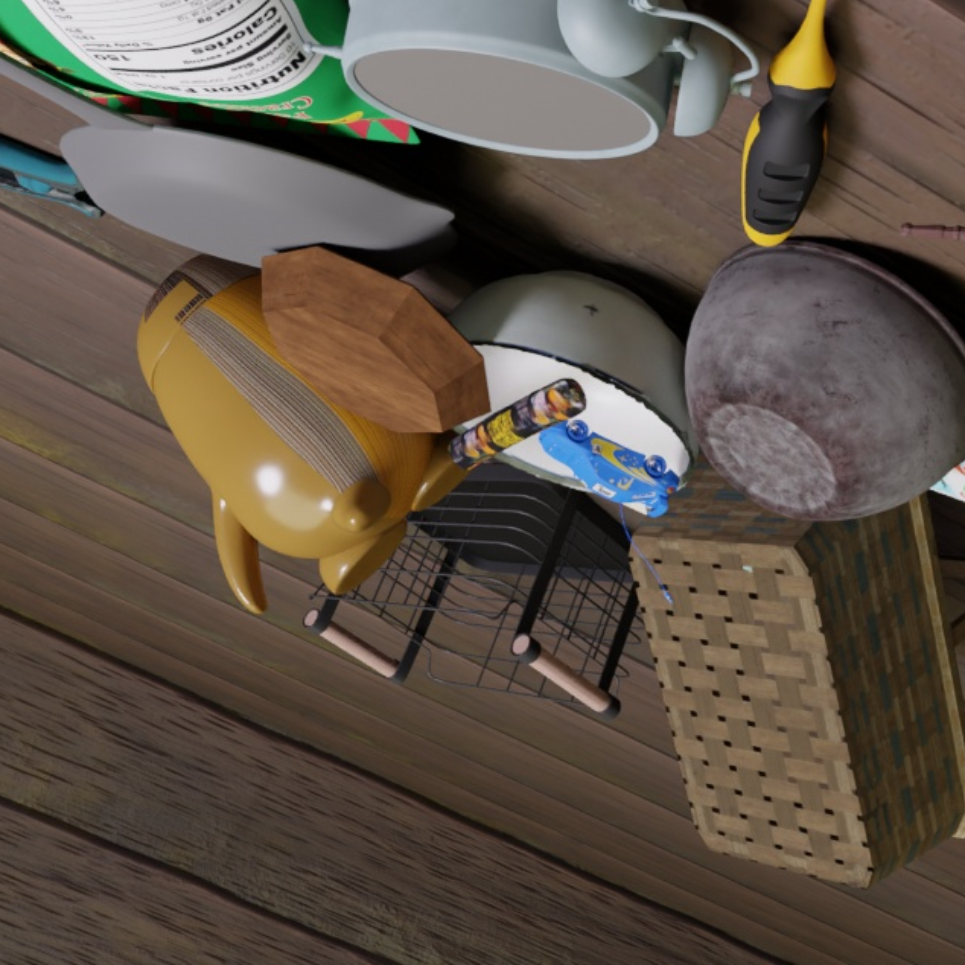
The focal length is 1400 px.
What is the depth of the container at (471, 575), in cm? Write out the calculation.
Edges: (315, 592), (627, 644)
Actual span ~ 23.7 cm
Span in the image = sqrt((627 - 315)**2 + (644 - 592)**2) = 316 px
Depth = focal length * actual span / span in the image = 1400 * 23.7 / 316 = 105.0 cm
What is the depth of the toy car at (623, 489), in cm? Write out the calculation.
Edges: (538, 435), (671, 601)
Actual span ~ 10.6 cm
Span in the image = sqrt((671 - 538)**2 + (601 - 435)**2) = 213 px
Depth = focal length * actual span / span in the image = 1400 * 10.6 / 213 = 69.7 cm
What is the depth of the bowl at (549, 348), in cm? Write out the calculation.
Edges: (466, 339), (679, 339)
Actual span ~ 11.2 cm
Span in the image = 679 - 466 = 213 px
Depth = focal length * actual span / span in the image = 1400 * 11.2 / 213 = 73.6 cm
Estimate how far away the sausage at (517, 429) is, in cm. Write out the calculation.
Edges: (449, 456), (583, 389)
Actual span ~ 7.5 cm
Span in the image = sqrt((583 - 449)**2 + (456 - 389)**2) = 150 px
Depth = focal length * actual span / span in the image = 1400 * 7.5 / 150 = 70.0 cm
